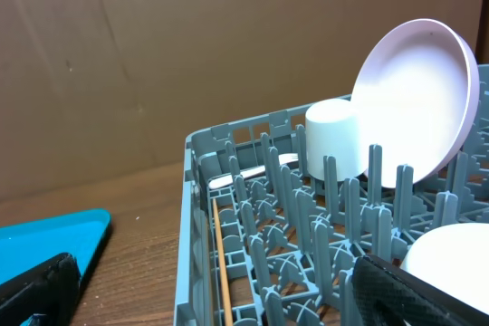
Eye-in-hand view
The remaining forward travel before the fingers are even with the plate @ (416,90) is 28.8 cm.
The gripper's remaining advance to be level with the fork @ (289,158) is 37.4 cm.
To reach the plate @ (416,90), the hand has to go right.
In the photo, the fork @ (289,158) is found to the right of the gripper.
Looking down the gripper's axis, the fingertips are behind the chopstick @ (215,208) by 28.3 cm.
The vertical component of the plate @ (416,90)'s offset from the gripper axis, in the wrist image, is 0.4 cm up.
